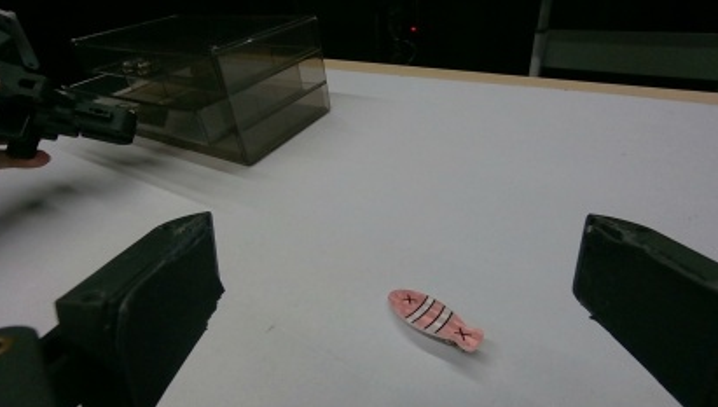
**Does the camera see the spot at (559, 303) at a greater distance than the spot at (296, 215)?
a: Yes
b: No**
b

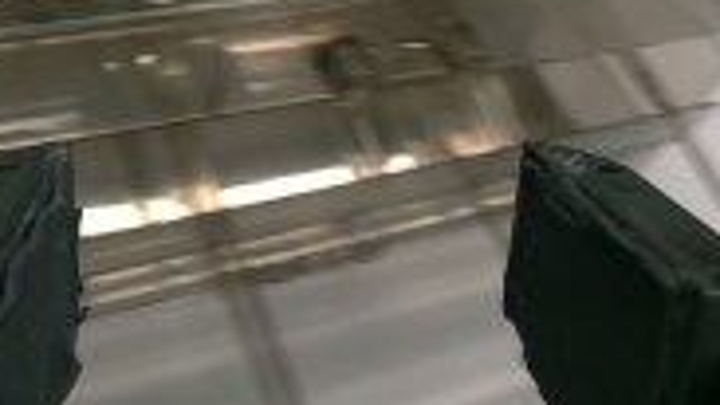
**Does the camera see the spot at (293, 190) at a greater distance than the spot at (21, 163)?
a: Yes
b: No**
a

